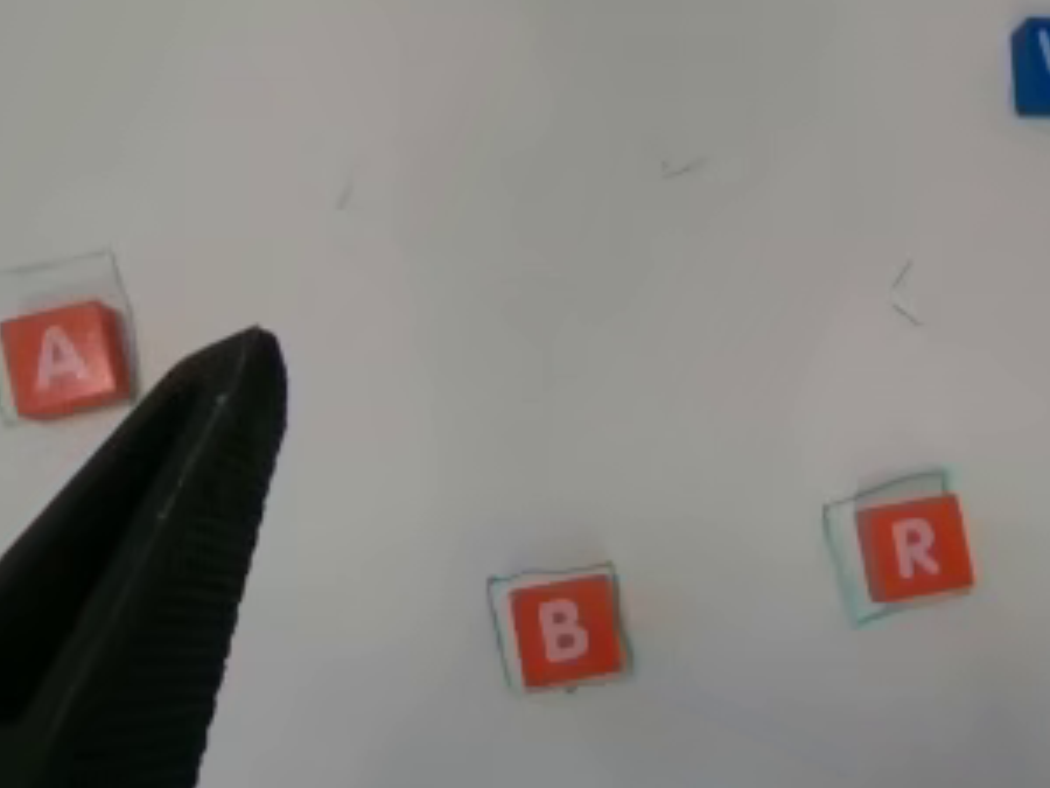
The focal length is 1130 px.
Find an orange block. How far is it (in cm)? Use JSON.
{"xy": [61, 344], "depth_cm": 33.2}
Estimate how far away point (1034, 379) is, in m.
0.38
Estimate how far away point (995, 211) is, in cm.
38.2
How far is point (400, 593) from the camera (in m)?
0.35
